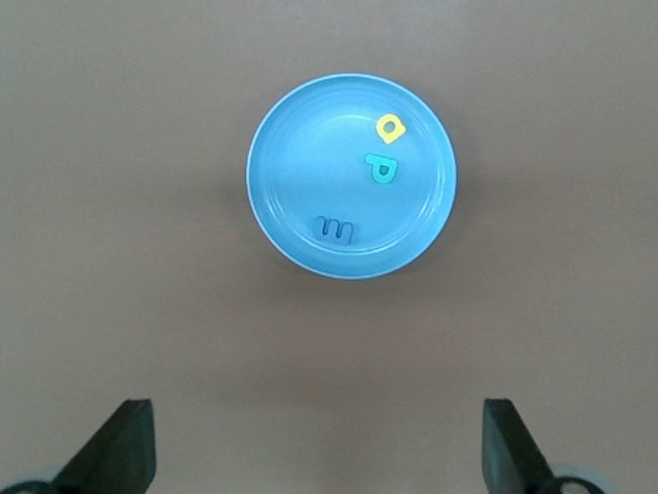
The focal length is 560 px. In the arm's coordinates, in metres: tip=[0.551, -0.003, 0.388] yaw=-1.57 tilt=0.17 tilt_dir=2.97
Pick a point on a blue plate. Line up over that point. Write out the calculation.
Blue plate: pixel (353, 166)
Going straight down, the gripper lands at: (356, 161)
Gap right in the picture ≈ -0.003 m
Gap up in the picture ≈ -0.004 m
Picture right, in the arm's axes = (cos(yaw), sin(yaw)) = (cos(-1.57), sin(-1.57)) = (0.001, -1.000)
Picture up, in the arm's axes = (-sin(yaw), cos(yaw)) = (1.000, 0.001)
Move = gap right × picture right + gap up × picture up = -0.003 × (0.001, -1.000) + (-0.004) × (1.000, 0.001) = (-0.004, 0.003) m
Target = tip + move = (0.551, -0.003) + (-0.004, 0.003) = (0.547, 0.000) m
Distance to move = √((-0.004)² + 0.003²) = 0.005 m
Already lined up (within 0.02 m)? 0.005 < 0.02, so yes
